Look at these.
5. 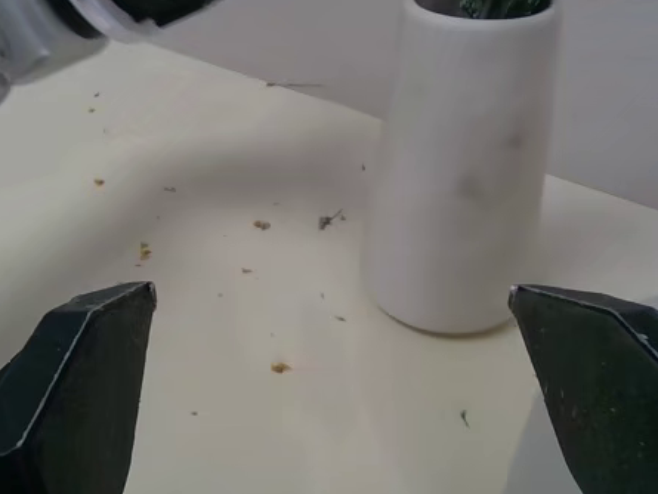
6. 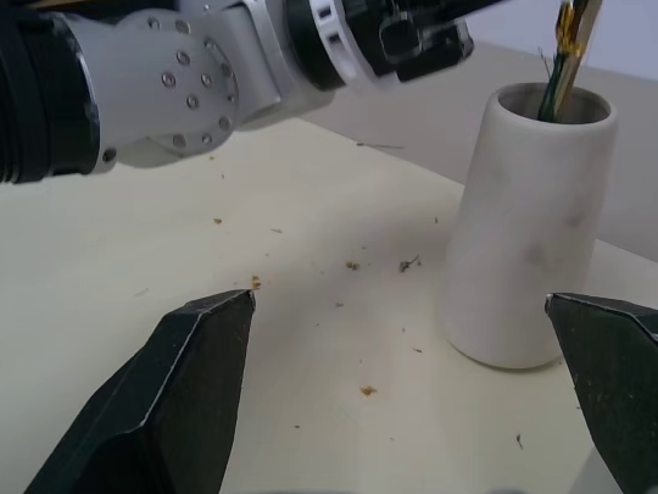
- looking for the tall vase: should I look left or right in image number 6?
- right
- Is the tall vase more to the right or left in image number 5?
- right
